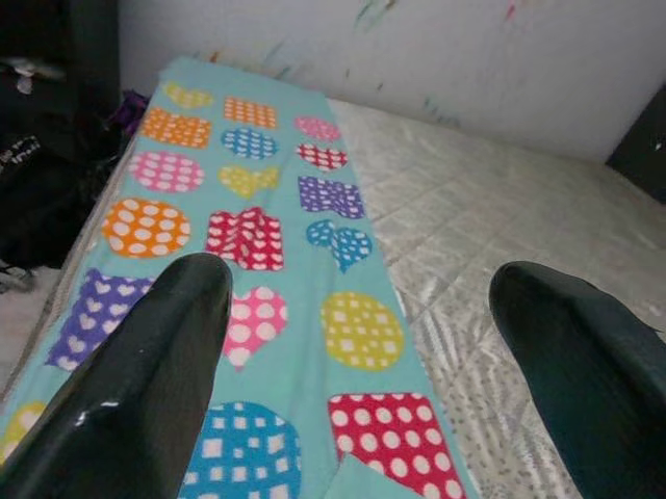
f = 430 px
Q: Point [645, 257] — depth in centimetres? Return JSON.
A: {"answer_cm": 79.3}
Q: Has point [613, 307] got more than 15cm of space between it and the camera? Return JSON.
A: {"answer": false}
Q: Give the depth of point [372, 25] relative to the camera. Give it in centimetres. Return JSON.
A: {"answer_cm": 89.3}
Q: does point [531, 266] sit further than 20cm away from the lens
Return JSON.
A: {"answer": false}
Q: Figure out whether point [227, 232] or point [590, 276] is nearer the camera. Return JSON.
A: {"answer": "point [227, 232]"}
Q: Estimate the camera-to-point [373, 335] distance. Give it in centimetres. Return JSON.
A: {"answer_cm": 40.5}
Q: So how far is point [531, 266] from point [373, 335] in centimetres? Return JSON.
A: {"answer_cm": 31.9}
